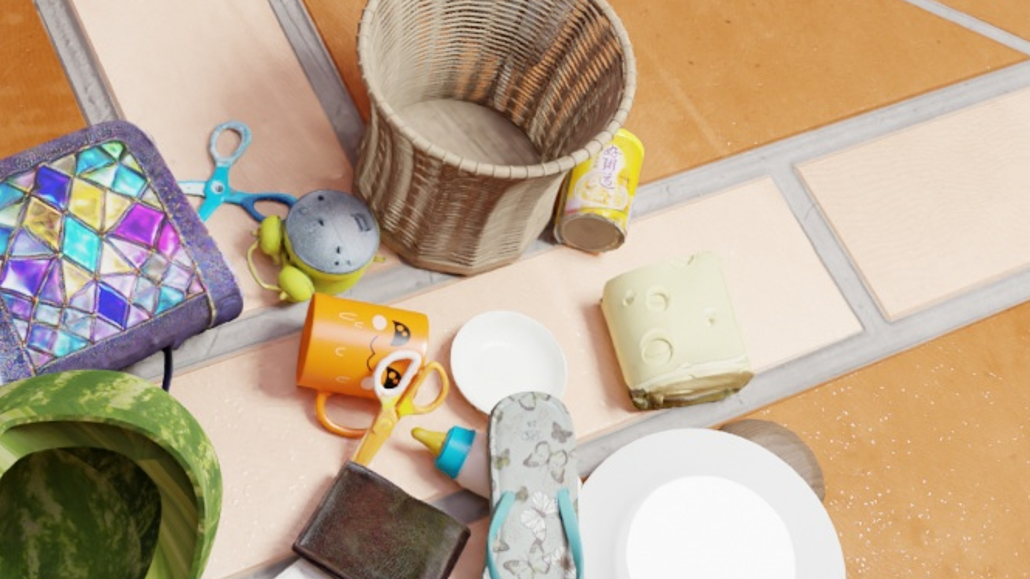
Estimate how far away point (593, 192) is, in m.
1.265
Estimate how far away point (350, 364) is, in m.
1.141
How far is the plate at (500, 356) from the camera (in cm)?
122.6
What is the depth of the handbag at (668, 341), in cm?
124.5
